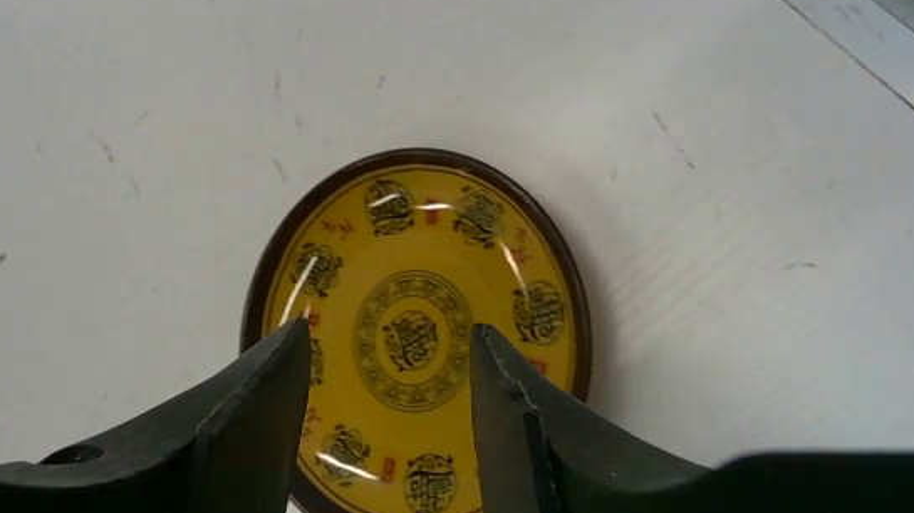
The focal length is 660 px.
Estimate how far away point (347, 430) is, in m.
0.266
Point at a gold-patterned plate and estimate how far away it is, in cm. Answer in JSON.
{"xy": [418, 247], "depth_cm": 26.1}
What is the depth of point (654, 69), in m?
0.230
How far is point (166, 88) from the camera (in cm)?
35.7
